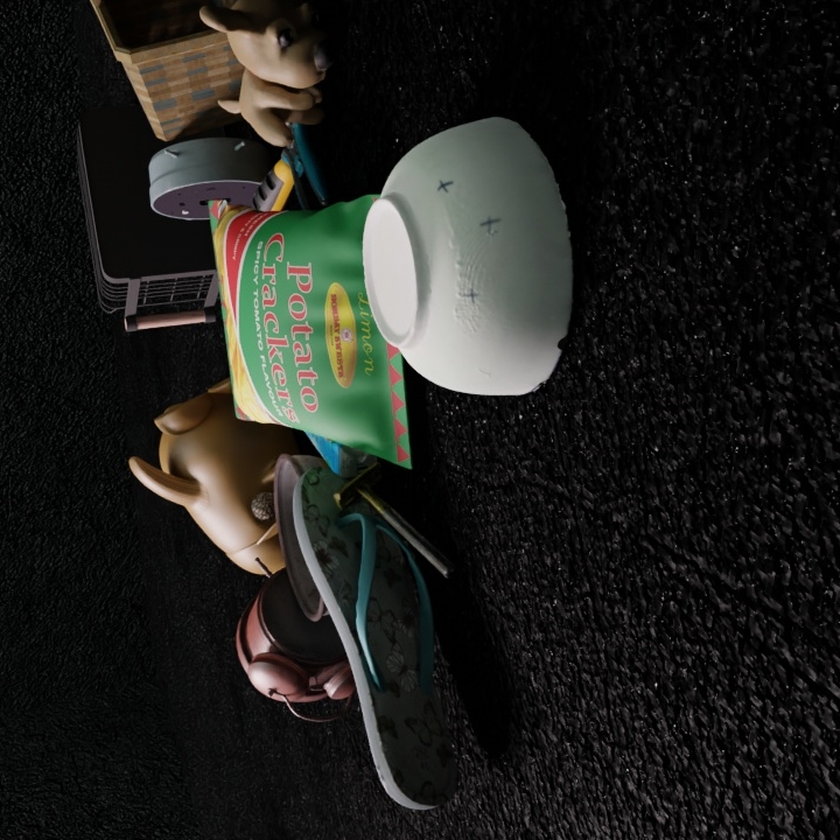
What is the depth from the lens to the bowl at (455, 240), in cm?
58.8
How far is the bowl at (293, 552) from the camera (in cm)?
92.6
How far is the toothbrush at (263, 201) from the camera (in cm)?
102.9
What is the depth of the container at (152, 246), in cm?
124.9
